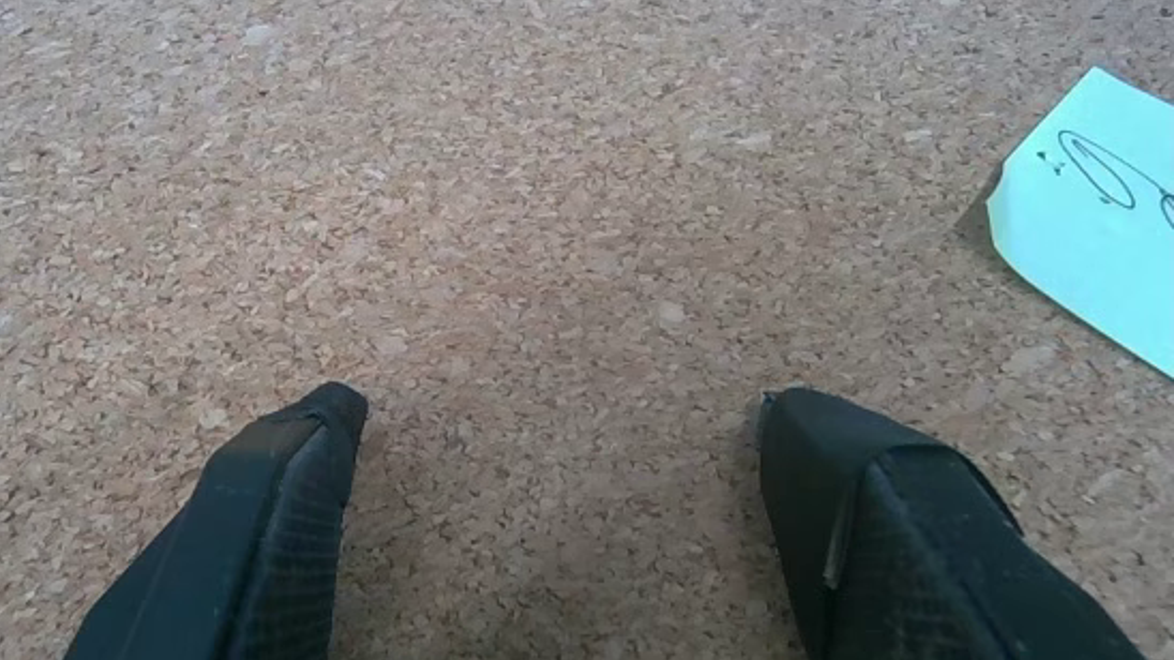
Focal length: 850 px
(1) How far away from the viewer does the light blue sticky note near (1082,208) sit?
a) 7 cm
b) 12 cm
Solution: b
